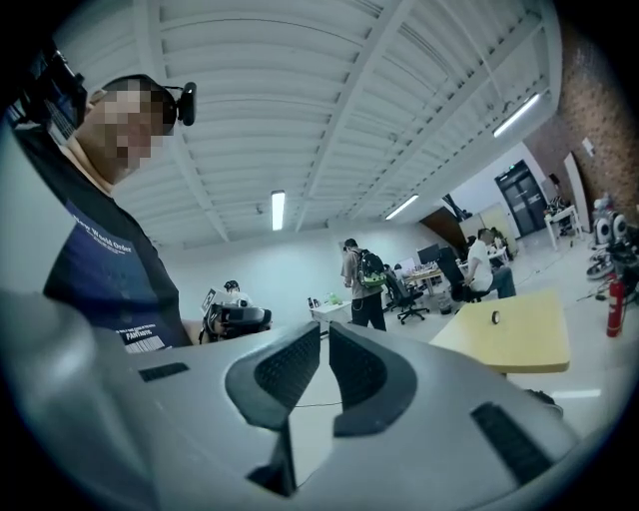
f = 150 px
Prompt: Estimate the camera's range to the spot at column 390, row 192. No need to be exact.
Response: around 3.5 meters

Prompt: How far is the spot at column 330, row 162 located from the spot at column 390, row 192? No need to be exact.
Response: around 2.1 meters

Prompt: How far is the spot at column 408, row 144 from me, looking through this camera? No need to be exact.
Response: around 2.0 meters

